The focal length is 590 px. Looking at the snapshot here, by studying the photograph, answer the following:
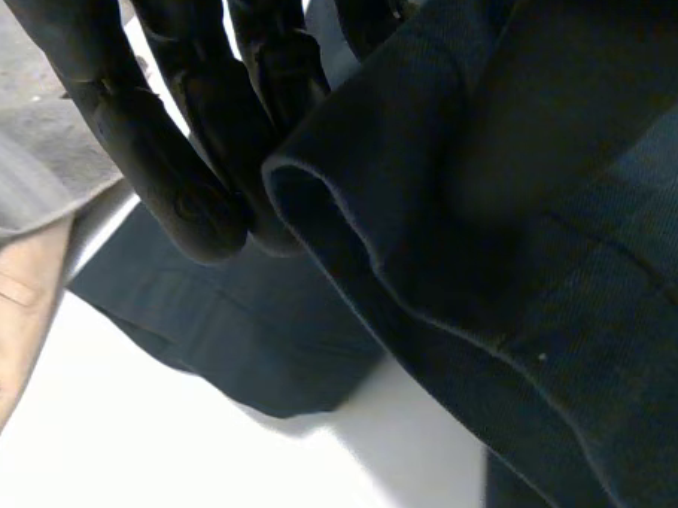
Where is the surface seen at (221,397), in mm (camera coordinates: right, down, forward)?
(-60, 73, 297)

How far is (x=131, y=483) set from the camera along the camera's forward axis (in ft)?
0.94

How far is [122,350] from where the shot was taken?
1.087 feet

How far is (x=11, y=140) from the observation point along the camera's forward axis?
0.39 metres

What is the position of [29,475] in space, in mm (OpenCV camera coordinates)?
(-163, 117, 306)

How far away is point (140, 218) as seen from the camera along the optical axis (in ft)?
1.22

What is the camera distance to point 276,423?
0.28 meters

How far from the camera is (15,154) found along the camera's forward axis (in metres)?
0.39

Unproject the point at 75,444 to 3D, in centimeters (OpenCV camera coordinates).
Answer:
(-13.9, 10.1, 30.8)

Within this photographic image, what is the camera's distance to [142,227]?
369 mm

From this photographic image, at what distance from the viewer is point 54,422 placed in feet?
1.05

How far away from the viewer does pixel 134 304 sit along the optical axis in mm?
341
